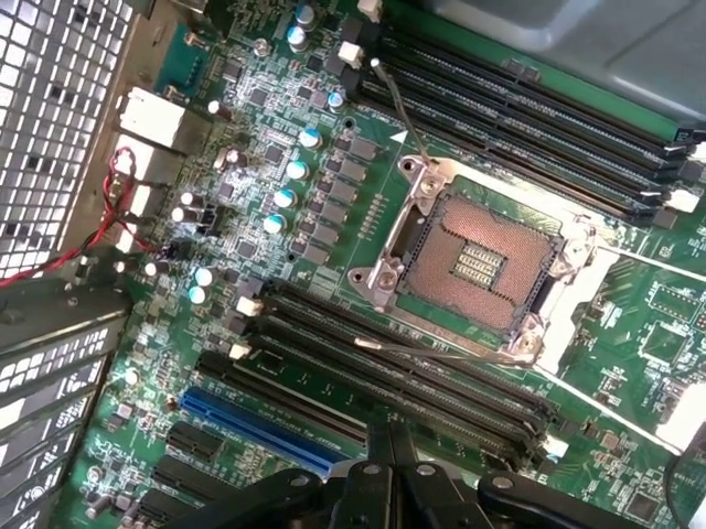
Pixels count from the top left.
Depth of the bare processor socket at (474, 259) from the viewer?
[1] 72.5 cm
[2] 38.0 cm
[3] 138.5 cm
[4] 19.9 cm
[4]
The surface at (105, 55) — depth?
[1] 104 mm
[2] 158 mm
[2]
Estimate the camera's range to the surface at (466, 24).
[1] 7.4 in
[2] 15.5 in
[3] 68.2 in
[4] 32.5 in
[1]
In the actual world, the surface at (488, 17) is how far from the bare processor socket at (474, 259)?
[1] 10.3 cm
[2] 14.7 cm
[1]
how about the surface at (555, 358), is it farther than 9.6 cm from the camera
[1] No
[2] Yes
[2]
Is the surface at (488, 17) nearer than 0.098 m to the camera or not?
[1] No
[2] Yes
[1]
